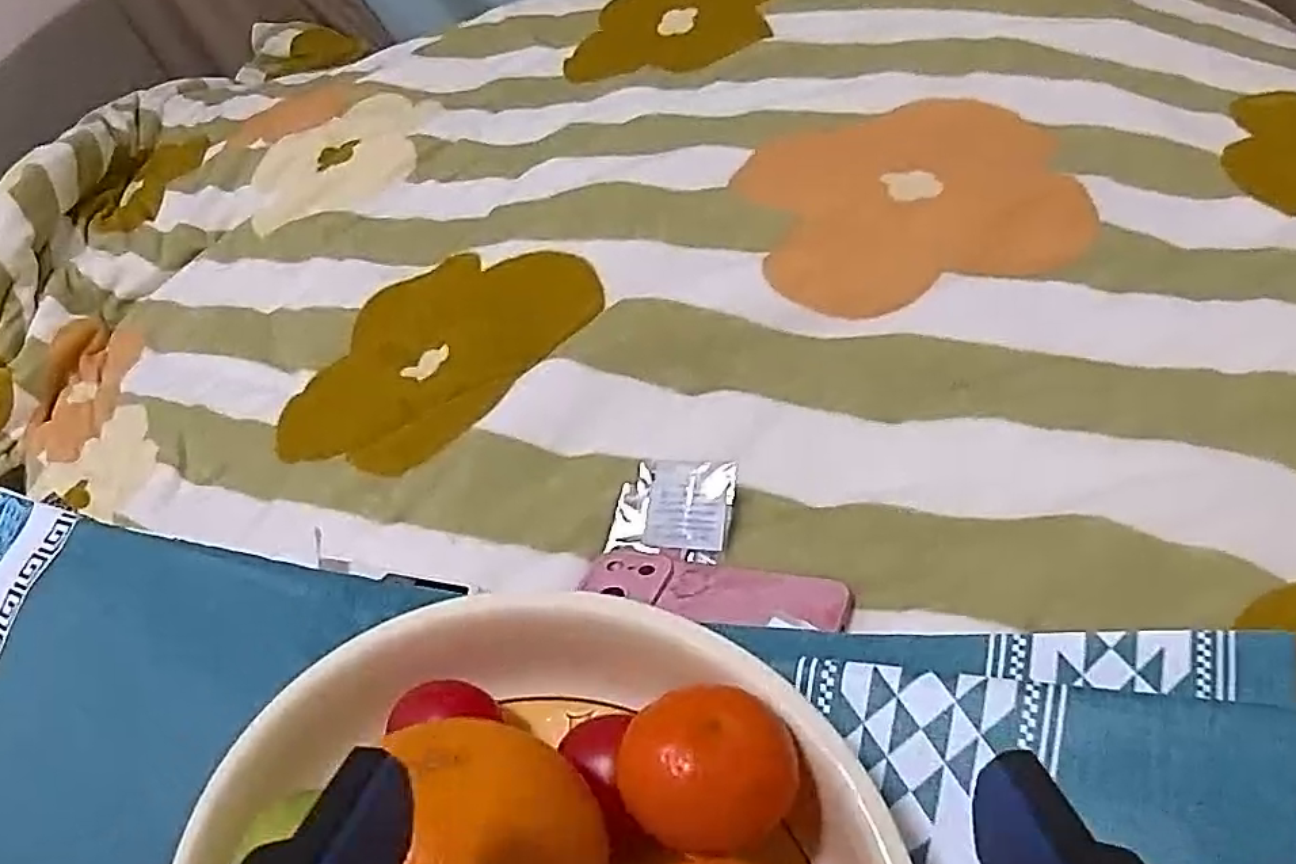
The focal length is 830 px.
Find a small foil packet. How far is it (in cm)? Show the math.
Location: (673, 507)
Opposite edges: (618, 499), (731, 515)
Apparent span = √((731 - 618)² + (515 - 499)²) = 114 px
True span ≈ 6.9 cm
Depth = focal length · true span / apparent span = 830 · 6.9 / 114 = 50.2 cm
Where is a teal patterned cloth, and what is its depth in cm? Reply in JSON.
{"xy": [86, 673], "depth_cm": 29.6}
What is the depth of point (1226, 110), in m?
0.566
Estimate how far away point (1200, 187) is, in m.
0.522
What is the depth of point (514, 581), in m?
0.490
